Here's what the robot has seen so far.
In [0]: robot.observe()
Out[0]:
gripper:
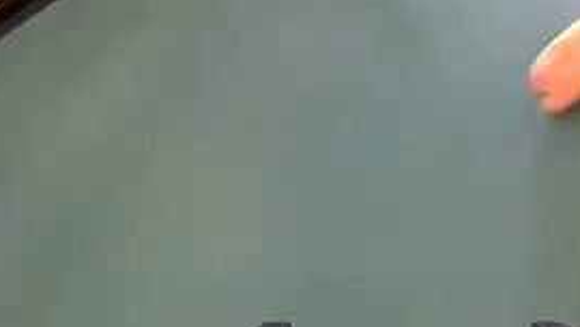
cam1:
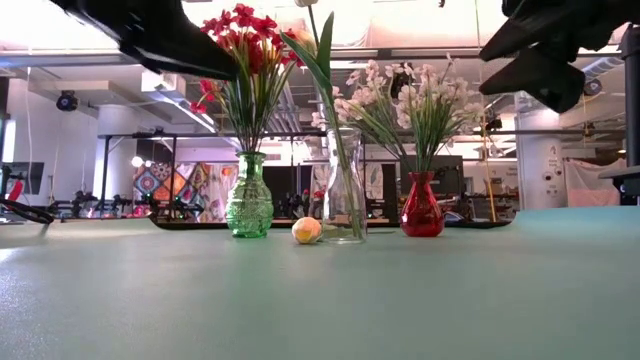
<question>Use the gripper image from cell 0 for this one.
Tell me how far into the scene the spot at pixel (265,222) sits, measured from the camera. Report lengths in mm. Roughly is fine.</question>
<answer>Close to 362 millimetres.</answer>
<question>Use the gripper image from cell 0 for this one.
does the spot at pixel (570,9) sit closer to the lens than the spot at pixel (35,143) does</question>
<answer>Yes.</answer>
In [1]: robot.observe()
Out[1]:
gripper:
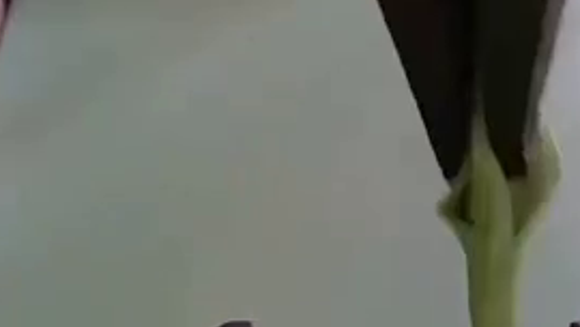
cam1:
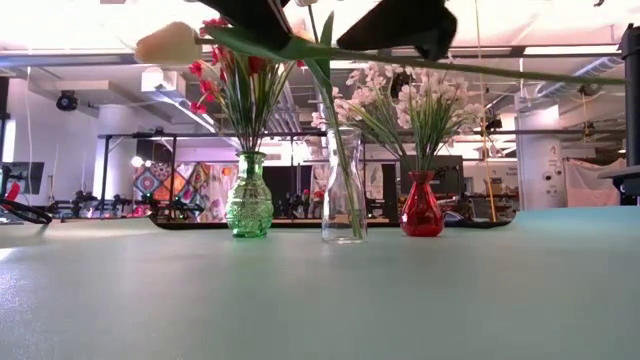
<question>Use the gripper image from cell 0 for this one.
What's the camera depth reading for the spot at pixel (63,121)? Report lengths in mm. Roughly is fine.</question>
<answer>That's 524 millimetres.</answer>
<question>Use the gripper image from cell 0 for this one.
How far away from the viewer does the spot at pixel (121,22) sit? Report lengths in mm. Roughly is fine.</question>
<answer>About 571 millimetres from the camera.</answer>
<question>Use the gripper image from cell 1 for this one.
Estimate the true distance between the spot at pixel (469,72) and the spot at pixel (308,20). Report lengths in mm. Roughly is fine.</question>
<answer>Straight line: 304 millimetres.</answer>
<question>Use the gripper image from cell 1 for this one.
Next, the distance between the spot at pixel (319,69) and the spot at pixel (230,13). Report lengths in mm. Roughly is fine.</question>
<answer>approx 75 millimetres</answer>
